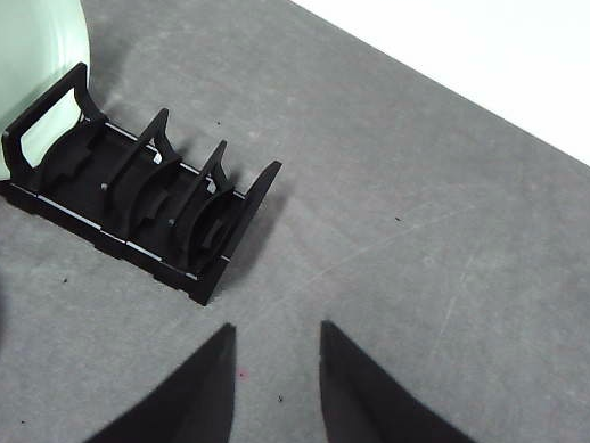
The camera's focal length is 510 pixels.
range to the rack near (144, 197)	45 cm
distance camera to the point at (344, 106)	65 cm
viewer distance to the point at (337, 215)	55 cm
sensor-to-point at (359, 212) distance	56 cm
